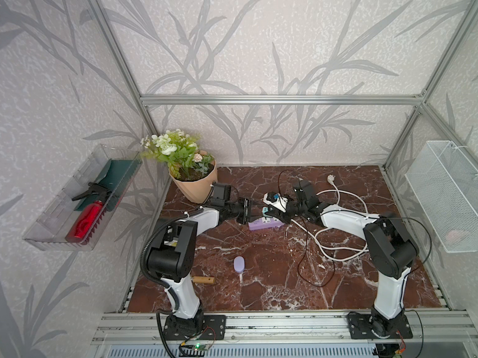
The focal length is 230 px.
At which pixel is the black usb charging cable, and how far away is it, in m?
(328, 284), 0.843 m
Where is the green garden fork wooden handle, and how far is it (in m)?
(202, 279), 0.832 m
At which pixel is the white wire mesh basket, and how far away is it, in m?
(469, 218), 0.622 m
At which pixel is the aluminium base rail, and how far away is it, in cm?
(439, 327), 76.3 cm
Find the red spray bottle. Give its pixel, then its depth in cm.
(88, 216), 61.2 cm
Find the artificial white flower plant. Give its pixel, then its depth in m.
(178, 149), 0.887 m
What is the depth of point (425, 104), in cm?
95.2
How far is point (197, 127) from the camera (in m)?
1.085
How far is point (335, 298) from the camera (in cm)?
81.0
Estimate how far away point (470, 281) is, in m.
0.769
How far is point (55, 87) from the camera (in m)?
0.604
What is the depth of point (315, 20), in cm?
76.5
